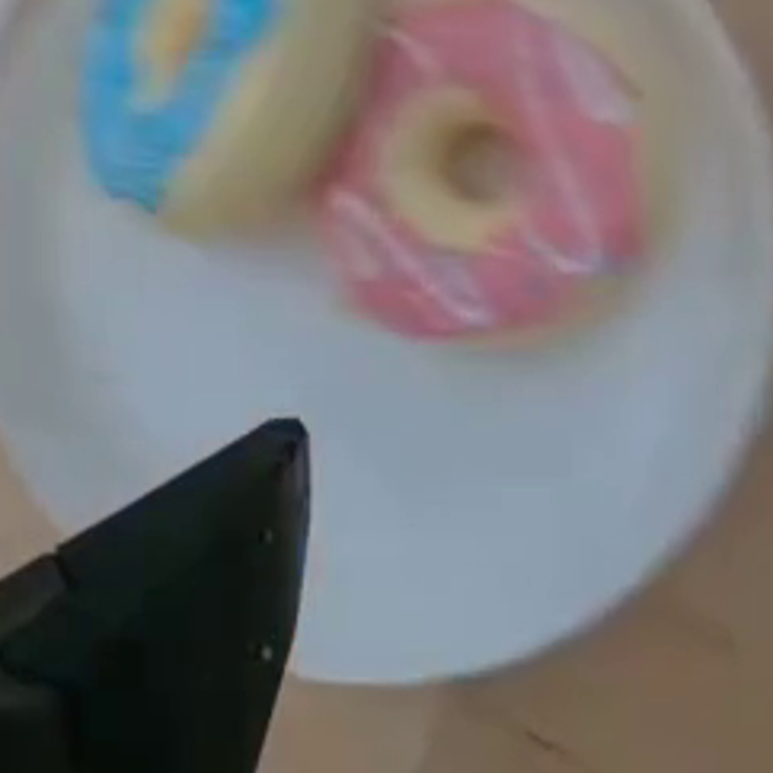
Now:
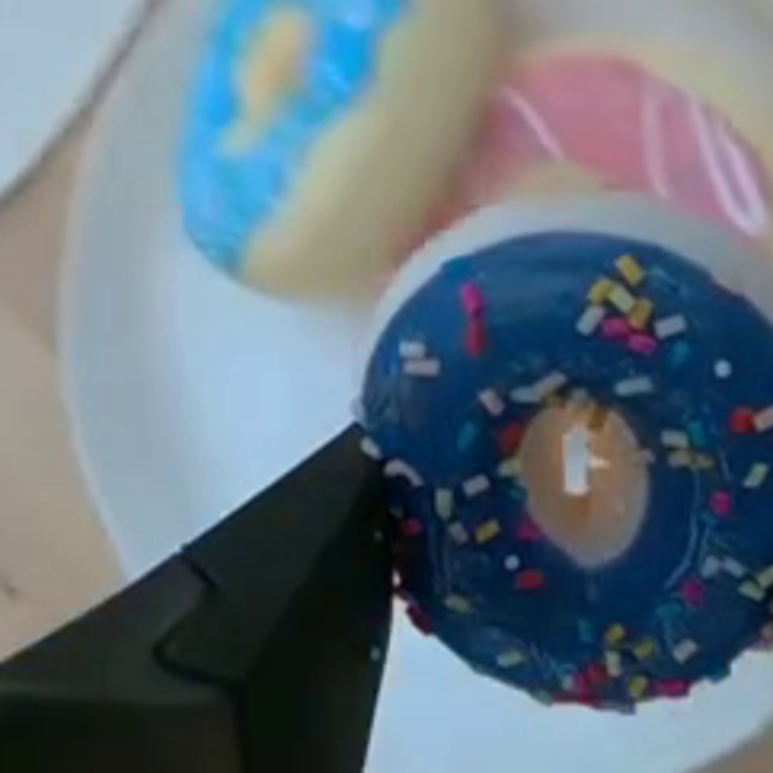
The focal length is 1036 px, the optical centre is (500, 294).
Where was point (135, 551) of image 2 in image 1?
[68, 514]
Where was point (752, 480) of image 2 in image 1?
moved
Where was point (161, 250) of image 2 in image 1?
[62, 229]
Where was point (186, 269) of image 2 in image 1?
[90, 244]
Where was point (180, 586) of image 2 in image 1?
on the gripper
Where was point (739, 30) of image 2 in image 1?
out of view
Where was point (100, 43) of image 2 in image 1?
out of view
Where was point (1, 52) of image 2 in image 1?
out of view
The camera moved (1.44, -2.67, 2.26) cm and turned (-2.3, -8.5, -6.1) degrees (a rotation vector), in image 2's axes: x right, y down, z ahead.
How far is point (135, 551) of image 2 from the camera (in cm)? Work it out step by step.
In image 1: (68, 514)
Lens distortion: small
Corrected for the turn = (68, 514) rotated by (2.3, 8.5, 6.1) degrees = (224, 425)
Disparity in y = 425 - 551 = -126 px
Pixels from centre = 425 - 294 = 131 px
Depth = (focal length * move down - pixels from centre * move ahead) / disparity = (1036 * (-2.67) - 131 * 2.26) / (-126) = (-2766.12 - 296.06) / (-126) = -3062.18 / (-126) = 24.3 cm
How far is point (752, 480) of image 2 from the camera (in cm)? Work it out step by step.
In image 1: it moved, so can't triangulate
Estimated depth ~ 8.5 cm
